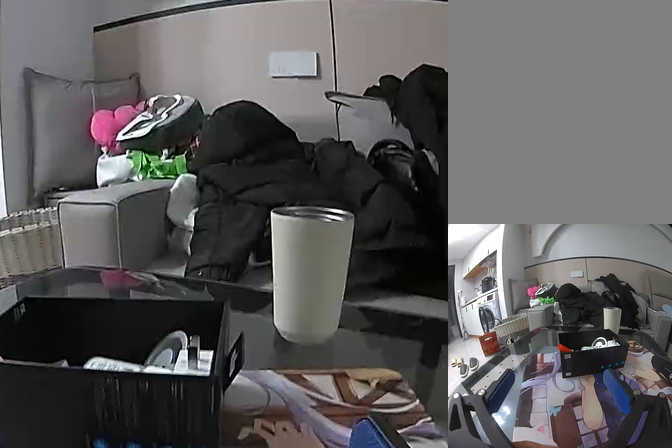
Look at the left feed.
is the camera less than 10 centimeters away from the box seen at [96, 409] no
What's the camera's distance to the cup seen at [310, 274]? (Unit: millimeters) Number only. 415
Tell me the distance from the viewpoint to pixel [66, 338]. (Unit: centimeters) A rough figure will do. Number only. 35
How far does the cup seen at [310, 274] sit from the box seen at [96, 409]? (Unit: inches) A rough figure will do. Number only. 10
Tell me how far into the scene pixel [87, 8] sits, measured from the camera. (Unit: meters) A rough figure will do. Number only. 1.74
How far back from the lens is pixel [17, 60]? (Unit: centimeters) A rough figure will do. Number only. 143
